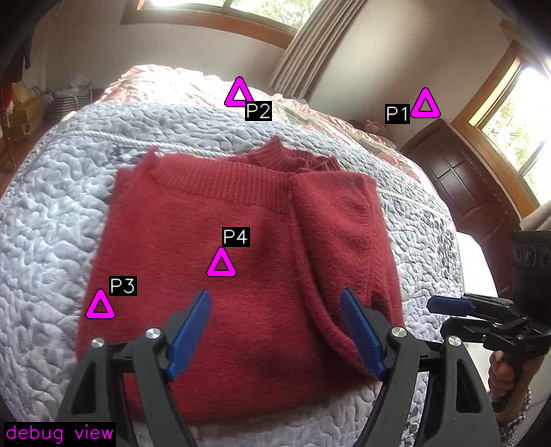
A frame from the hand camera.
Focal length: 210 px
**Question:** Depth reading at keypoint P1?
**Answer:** Seen from the camera, keypoint P1 lies at a depth of 1.294 m.

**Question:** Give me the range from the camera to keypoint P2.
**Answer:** Looking through the camera, keypoint P2 is about 0.909 m away.

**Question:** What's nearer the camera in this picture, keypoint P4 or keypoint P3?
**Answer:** Looking at keypoint P4 and keypoint P3, what sits nearer the lens is keypoint P3.

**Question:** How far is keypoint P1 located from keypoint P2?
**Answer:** Between keypoint P1 and keypoint P2, the distance is 1.700 m.

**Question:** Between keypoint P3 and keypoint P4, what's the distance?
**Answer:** Keypoint P3 and keypoint P4 are 0.118 m apart.

